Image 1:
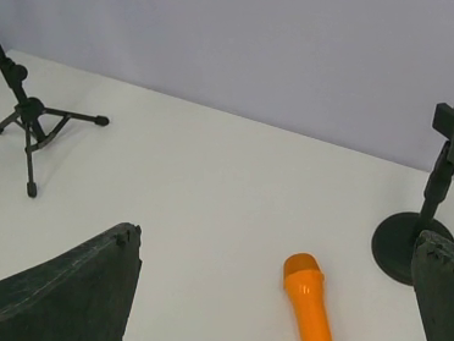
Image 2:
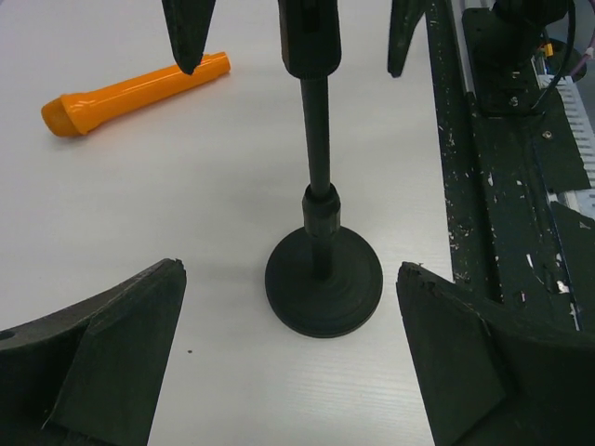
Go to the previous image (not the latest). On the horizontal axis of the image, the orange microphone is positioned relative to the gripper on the right.
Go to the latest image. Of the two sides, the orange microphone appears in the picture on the left.
